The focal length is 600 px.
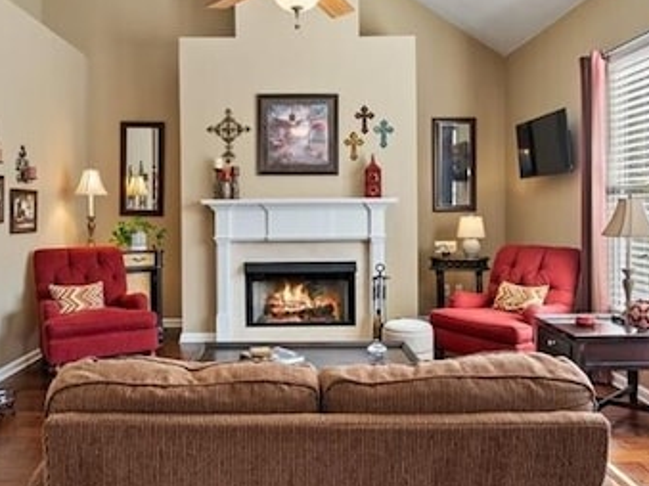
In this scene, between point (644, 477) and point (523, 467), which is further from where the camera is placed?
point (644, 477)

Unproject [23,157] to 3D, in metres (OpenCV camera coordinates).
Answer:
(-2.53, -0.72, 4.91)

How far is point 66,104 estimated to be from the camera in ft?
18.5

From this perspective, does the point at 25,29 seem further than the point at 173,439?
Yes

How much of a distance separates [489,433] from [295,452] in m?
0.48

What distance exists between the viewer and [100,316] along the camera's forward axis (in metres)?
4.48

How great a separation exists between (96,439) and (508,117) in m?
6.06

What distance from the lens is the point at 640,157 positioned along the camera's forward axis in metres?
4.18

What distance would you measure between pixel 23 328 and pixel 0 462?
2.11 m

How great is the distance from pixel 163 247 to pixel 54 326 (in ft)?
6.91

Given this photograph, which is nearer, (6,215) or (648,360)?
(648,360)

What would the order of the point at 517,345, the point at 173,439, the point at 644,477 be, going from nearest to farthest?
the point at 173,439 < the point at 644,477 < the point at 517,345

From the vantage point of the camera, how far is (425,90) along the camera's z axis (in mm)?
6571

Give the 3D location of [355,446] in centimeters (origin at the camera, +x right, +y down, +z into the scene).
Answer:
(7, 50, 151)

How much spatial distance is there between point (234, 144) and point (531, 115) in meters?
3.02

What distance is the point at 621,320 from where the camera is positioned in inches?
148

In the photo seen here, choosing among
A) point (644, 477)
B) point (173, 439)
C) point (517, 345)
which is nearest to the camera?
point (173, 439)

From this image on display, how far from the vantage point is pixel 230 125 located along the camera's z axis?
223 inches

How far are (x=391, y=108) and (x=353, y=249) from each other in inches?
55.8

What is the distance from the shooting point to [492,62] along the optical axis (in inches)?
262

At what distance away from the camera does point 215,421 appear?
1502mm

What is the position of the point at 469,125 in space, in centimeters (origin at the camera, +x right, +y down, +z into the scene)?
(163, -134, 666)

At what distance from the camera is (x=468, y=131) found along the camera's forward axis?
6.66 metres
